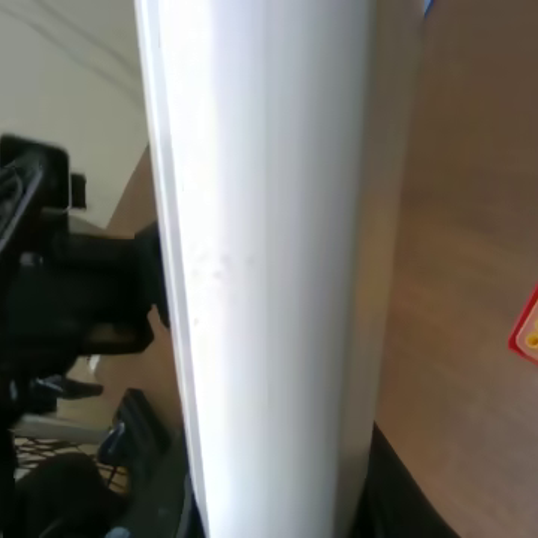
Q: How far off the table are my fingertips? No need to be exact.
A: 24 cm.
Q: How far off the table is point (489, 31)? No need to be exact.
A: 0 cm.
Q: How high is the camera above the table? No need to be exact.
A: 31 cm.
